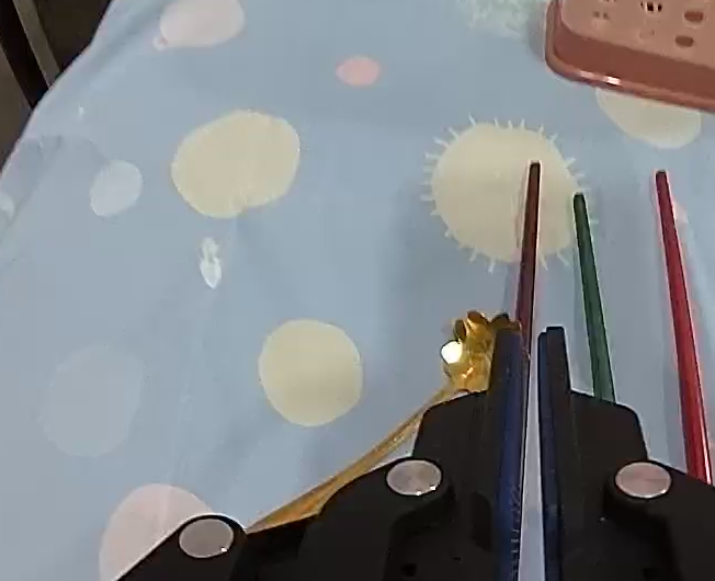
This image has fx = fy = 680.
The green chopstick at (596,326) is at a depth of 8.8 inches.
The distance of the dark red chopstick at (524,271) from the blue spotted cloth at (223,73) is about 6.2 inches.
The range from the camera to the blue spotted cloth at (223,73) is 11.3 inches.
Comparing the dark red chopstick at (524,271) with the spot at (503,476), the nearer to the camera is the spot at (503,476).
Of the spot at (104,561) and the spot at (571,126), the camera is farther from the spot at (571,126).
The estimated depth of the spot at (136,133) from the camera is 10.7 inches.
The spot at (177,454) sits 8.2 inches from the camera.
